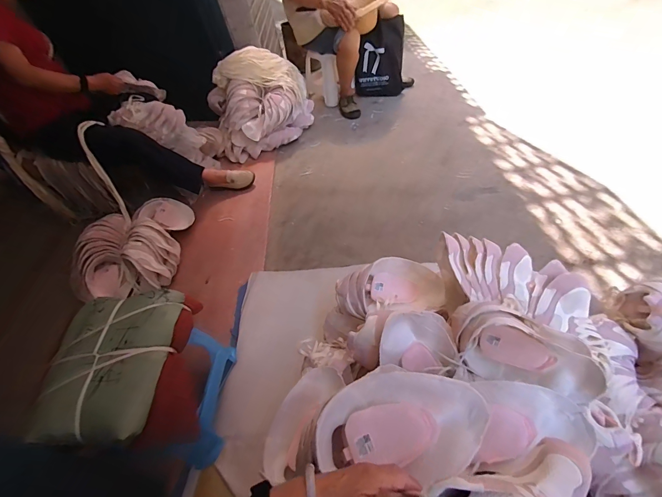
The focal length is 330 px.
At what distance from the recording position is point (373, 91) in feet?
7.048

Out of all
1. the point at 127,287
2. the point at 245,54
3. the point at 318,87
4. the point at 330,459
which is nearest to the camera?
the point at 330,459

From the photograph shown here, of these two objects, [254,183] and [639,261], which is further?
[254,183]

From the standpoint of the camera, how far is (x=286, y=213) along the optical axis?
1.450 metres

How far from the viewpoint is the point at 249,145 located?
1756 mm

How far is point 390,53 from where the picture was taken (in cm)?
198.4

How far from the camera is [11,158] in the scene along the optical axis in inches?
54.14

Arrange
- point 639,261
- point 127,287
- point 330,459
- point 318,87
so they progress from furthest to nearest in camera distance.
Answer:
1. point 318,87
2. point 127,287
3. point 639,261
4. point 330,459

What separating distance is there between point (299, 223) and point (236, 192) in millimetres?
415

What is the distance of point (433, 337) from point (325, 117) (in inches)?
66.63

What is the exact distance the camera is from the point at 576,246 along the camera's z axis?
3.906 ft

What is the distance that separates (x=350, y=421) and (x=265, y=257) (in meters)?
0.872

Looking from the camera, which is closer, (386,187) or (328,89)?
(386,187)

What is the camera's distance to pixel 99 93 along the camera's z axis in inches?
53.49

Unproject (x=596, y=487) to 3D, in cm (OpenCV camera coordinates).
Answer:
(53.5, 48.2, 67.0)

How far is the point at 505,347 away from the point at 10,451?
100.5 centimetres

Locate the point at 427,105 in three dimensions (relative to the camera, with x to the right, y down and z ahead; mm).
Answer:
(581, -857, 1993)

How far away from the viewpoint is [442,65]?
2.477 metres

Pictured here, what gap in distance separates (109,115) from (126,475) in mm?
1315

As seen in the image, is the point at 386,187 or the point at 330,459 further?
the point at 386,187

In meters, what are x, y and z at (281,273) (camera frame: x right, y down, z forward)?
(-0.177, 0.088, 1.187)

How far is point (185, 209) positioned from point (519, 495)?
4.745 feet

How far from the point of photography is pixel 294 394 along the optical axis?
0.668 m
